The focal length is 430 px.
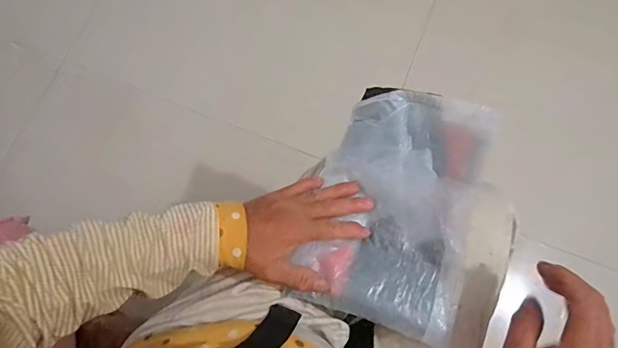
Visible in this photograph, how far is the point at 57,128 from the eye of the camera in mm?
1152

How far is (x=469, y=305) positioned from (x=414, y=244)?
86 mm

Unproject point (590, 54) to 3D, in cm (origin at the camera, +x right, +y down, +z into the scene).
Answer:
(85.3, -36.3, 133.5)

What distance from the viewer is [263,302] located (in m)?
0.440

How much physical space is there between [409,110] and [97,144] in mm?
1058

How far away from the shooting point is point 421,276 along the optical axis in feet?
1.382

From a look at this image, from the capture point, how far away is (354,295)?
42.4 cm

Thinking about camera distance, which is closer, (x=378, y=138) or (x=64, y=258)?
(x=64, y=258)

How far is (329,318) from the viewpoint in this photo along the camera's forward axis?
447 mm

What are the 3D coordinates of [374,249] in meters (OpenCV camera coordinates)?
(0.067, 0.078, 0.442)

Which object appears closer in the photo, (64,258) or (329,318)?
(64,258)

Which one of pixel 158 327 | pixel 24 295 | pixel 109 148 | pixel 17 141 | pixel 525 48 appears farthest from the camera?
pixel 525 48

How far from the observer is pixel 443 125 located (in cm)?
45.5

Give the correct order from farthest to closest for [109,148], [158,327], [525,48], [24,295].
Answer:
1. [525,48]
2. [109,148]
3. [158,327]
4. [24,295]

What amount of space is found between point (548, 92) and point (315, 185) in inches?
47.79

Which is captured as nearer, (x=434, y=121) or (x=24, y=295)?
(x=24, y=295)

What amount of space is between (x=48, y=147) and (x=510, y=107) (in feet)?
4.715

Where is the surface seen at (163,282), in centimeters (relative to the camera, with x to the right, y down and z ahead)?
(-13.8, 10.3, 40.1)

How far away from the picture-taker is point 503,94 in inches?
57.01

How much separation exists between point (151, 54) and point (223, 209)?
1144 mm

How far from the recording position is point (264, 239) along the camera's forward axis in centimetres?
41.4

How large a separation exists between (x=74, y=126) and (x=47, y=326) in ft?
3.249

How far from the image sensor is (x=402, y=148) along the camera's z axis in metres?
0.452
